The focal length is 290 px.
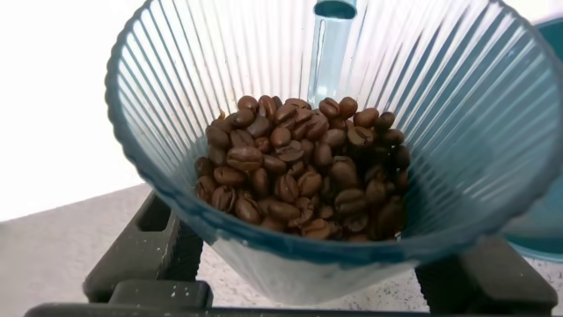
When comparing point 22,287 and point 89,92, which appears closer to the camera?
point 89,92

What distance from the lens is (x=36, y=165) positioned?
1.784 feet

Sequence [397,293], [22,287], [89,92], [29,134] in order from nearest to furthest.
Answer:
[397,293], [89,92], [29,134], [22,287]

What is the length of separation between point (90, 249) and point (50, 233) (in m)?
0.178

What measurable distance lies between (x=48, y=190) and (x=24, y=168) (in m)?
0.090

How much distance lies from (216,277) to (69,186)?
43.9 centimetres

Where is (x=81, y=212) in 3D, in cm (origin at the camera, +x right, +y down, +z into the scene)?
(-43.2, 12.2, 62.5)

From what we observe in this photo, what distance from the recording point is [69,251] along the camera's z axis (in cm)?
57.2

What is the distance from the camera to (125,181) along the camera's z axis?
57.6cm

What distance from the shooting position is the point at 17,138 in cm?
47.9

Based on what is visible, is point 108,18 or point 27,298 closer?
point 108,18

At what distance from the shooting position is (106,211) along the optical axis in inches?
22.98

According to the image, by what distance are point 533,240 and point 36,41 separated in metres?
0.541

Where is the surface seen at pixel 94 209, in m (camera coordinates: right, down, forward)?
(-0.391, 0.111, 0.608)

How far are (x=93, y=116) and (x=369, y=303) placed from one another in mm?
449

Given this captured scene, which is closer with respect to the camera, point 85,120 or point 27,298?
point 85,120

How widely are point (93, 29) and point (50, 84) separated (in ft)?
0.418

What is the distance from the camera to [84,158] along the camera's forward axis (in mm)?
518

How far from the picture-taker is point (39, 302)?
0.531m

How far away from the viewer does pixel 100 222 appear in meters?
0.573

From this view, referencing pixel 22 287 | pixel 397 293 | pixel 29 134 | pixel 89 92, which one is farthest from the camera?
pixel 22 287

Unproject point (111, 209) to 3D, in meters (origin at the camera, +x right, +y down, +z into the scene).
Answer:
(-0.338, 0.106, 0.579)

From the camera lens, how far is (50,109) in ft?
1.377
